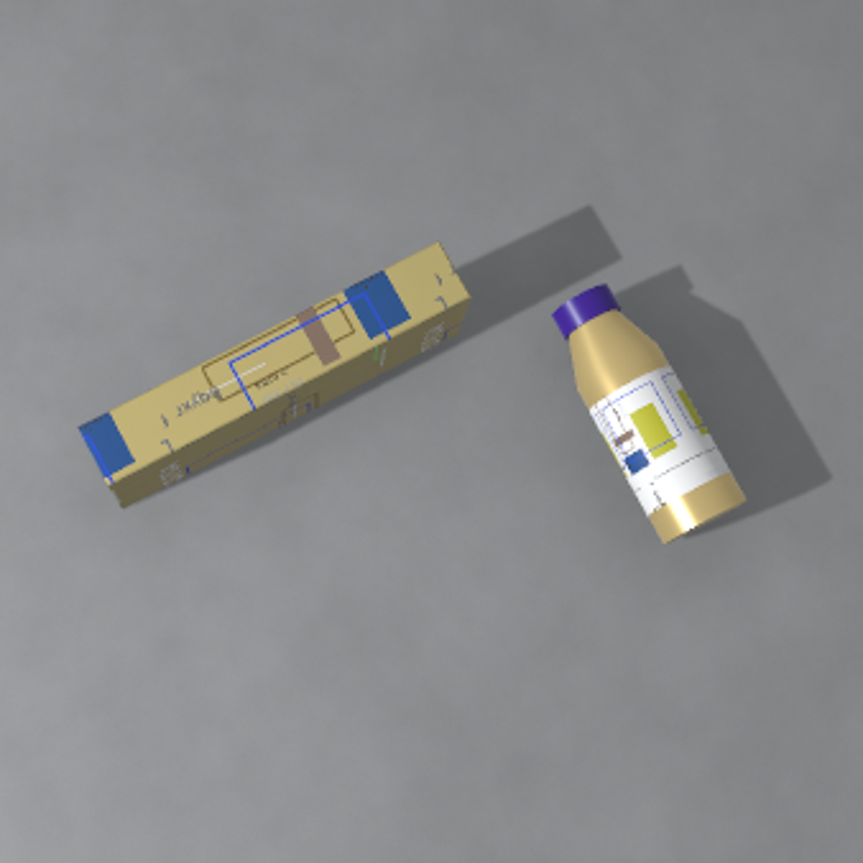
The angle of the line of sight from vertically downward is 13 degrees.
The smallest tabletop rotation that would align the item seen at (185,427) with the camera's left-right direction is 29 degrees.
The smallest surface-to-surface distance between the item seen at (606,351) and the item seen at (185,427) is 4 centimetres.
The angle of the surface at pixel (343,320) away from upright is 90 degrees.
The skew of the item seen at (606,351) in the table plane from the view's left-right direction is 62 degrees.
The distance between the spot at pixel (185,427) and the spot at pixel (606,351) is 20 centimetres.
